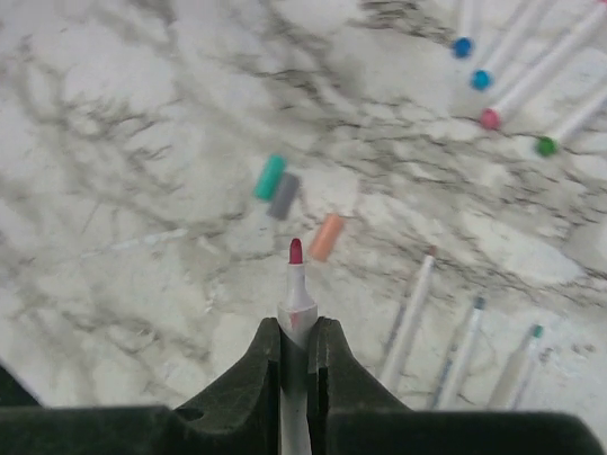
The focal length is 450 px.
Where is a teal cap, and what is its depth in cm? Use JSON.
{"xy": [271, 174], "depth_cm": 29.7}
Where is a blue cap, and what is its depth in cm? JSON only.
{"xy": [462, 45], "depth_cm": 27.3}
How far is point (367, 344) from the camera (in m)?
0.282
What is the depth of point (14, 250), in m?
0.350
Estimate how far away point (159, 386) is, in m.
0.313
